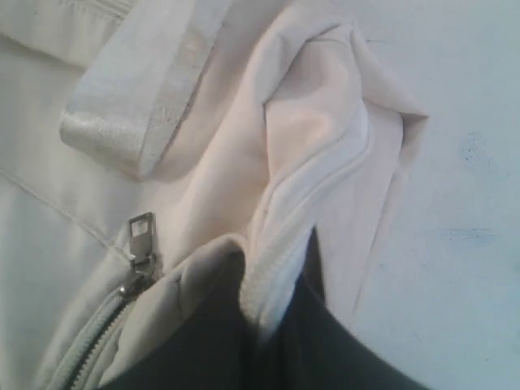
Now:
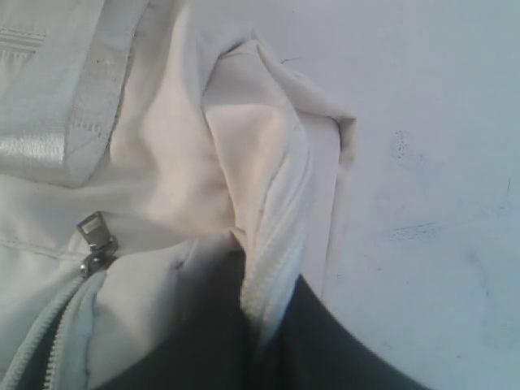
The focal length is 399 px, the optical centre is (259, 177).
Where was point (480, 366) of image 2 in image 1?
[504, 371]
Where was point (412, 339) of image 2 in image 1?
[442, 336]
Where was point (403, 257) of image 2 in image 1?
[450, 258]
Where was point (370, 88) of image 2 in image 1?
[452, 83]
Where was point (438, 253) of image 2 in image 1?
[487, 259]
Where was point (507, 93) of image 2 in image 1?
out of view
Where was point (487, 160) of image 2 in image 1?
out of view
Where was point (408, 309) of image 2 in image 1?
[444, 307]
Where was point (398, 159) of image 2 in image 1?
[466, 160]
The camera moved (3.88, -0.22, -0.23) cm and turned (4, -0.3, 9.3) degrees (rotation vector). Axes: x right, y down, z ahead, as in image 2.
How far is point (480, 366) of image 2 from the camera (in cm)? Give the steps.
Same point in image 1: (504, 371)
Lens distortion: small
With the camera's turn undone = (504, 371) rotated by (-4, 0.3, -9.3) degrees = (547, 363)
Disparity in x = 547 - 480 = 67 px
Pixels from centre = 547 - 259 = 288 px
Depth = (focal length * move right - pixels from centre * move ahead) / disparity = (399 * 3.88 - 288 * (-0.23)) / 67 = (1548.12 - (-66.24)) / 67 = 1614.36 / 67 = 24.1 cm
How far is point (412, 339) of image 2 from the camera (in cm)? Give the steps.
Same point in image 1: (442, 336)
Lens distortion: small
With the camera's turn undone = (442, 336) rotated by (-4, 0.3, -9.3) degrees = (476, 336)
Disparity in x = 476 - 412 = 64 px
Pixels from centre = 476 - 259 = 217 px
Depth = (focal length * move right - pixels from centre * move ahead) / disparity = (399 * 3.88 - 217 * (-0.23)) / 64 = (1548.12 - (-49.91)) / 64 = 1598.03 / 64 = 25.0 cm
